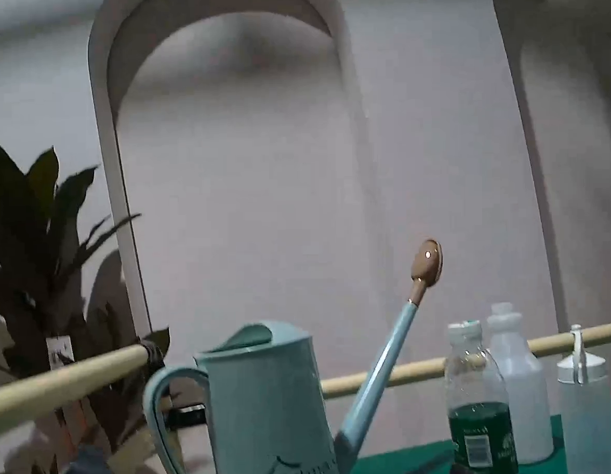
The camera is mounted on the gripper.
<question>Is the spot at column 447, row 54 at less than 100 centimetres from the camera?</question>
<answer>no</answer>
<question>Camera-to-spot at column 573, row 290 range? Roughly is fine. Say it as you would aloud.</question>
<answer>one hundred seventy-eight centimetres</answer>
<question>The spot at column 594, row 109 and the spot at column 56, row 97: which is further from the camera?</question>
<answer>the spot at column 594, row 109</answer>
<question>From the camera, how far is the spot at column 553, row 146? Roughly is fine. Say it as you would aloud.</question>
<answer>one hundred eighty-five centimetres</answer>
